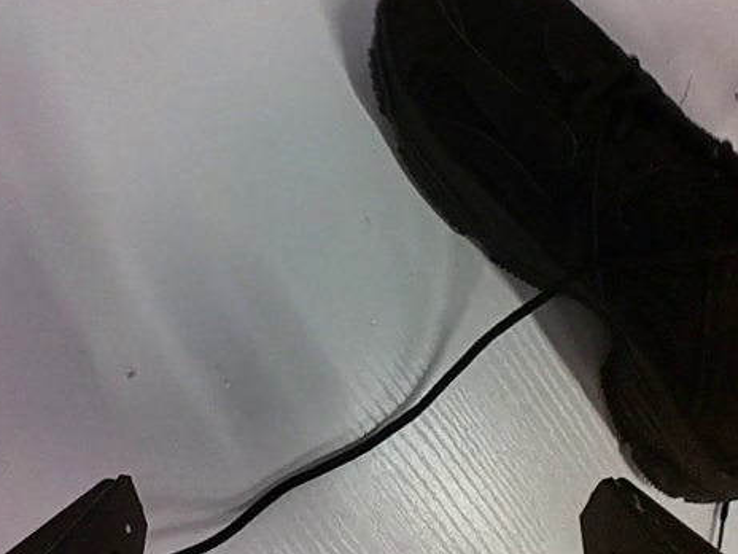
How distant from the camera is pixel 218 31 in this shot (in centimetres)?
21.2

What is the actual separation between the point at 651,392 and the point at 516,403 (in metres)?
0.057

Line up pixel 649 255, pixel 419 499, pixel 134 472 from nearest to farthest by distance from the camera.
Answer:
1. pixel 649 255
2. pixel 134 472
3. pixel 419 499

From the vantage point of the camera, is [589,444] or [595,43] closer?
[595,43]

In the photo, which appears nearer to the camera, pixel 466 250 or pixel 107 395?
pixel 107 395

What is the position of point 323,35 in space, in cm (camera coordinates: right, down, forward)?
(-2.0, -10.5, 22.1)

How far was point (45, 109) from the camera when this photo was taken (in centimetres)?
19.2

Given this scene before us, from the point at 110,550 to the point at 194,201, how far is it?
5.66 inches

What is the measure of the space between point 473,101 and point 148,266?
0.435ft

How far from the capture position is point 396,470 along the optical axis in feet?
0.668

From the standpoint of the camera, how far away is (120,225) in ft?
0.637

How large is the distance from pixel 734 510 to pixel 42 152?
1.260 ft

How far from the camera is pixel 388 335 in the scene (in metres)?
0.210

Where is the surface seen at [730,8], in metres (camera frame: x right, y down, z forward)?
(0.255, -0.183, 0.288)

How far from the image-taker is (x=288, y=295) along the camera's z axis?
0.670ft

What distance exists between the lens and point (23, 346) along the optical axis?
7.09 inches

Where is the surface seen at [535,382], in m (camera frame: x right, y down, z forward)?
(0.070, 0.045, 0.220)

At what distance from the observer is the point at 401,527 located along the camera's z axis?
0.659 feet

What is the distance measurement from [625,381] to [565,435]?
37mm

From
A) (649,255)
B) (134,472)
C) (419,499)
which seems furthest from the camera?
(419,499)

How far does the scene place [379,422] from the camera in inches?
8.07

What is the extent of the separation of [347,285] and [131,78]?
4.94 inches

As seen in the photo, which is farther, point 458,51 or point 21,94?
point 21,94
